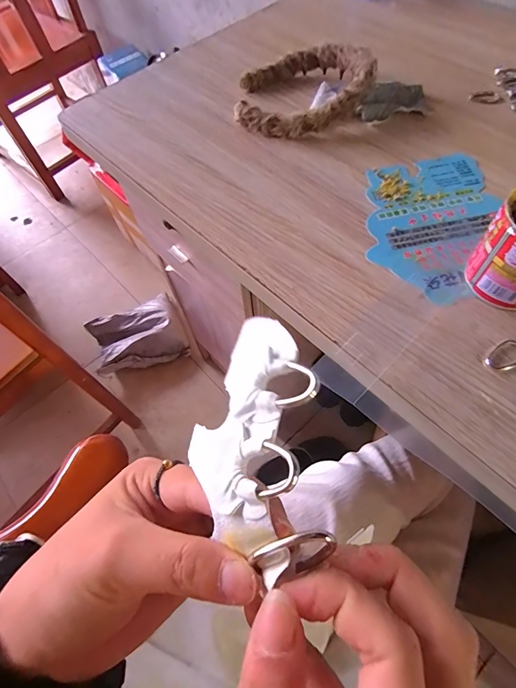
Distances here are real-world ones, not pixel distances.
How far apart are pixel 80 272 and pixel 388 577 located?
1361mm

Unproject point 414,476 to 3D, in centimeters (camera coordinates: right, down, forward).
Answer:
(20.4, 17.3, 48.4)

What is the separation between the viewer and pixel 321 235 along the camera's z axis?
34.1 centimetres

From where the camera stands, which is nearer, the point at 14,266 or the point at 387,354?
the point at 387,354

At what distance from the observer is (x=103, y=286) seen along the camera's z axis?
1264mm

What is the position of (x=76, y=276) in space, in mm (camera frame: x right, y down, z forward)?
(-619, -230, 1273)

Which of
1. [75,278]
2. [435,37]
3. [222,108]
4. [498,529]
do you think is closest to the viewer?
[222,108]

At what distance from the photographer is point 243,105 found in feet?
1.358

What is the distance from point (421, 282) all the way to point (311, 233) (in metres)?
0.107

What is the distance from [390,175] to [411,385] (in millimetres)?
229

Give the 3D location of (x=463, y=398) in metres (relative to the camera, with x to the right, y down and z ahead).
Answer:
(0.147, 0.039, 0.266)

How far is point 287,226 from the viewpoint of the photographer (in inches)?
13.84

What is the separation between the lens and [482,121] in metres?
0.418

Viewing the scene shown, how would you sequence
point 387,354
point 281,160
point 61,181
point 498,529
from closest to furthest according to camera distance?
point 387,354, point 281,160, point 498,529, point 61,181

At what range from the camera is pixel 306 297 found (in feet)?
1.030

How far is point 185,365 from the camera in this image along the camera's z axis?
108.4 cm

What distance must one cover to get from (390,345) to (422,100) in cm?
33.1

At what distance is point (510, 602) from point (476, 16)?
2.910ft

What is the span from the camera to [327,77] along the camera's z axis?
473 mm

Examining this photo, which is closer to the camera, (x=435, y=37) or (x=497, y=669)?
(x=435, y=37)

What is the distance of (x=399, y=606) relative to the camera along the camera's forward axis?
119 millimetres

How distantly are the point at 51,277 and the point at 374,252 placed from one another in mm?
1281
